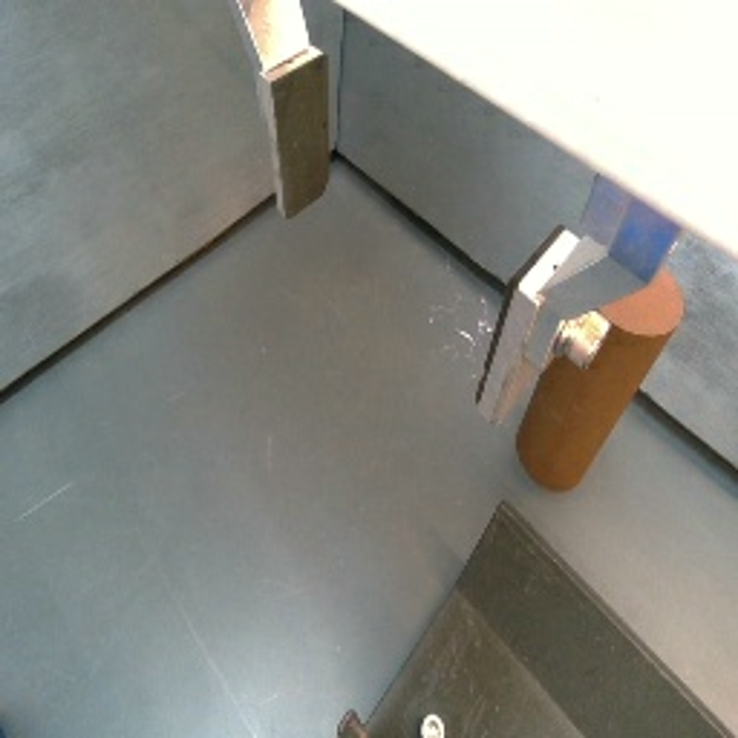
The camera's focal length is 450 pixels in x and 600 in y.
Guess how far the spot at (47,609) is from the lens. [inches] Just the number.
Answer: 8.7
For my depth test, please say which of the spot at (693,379) and the spot at (206,223) is the farther object.
Answer: spot at (206,223)
Can you estimate how far the spot at (188,315) is from the spot at (70,497) in inches? Just the number.
Answer: 4.4
Find the distance between the spot at (482,151) and the camera. [inches] Just the number.
Answer: 12.6
Camera distance of the spot at (188,315) in inches? Just the number.
Answer: 12.3
For this image, determine the depth of the spot at (76,543). [inches] Just the number.
Answer: 9.3
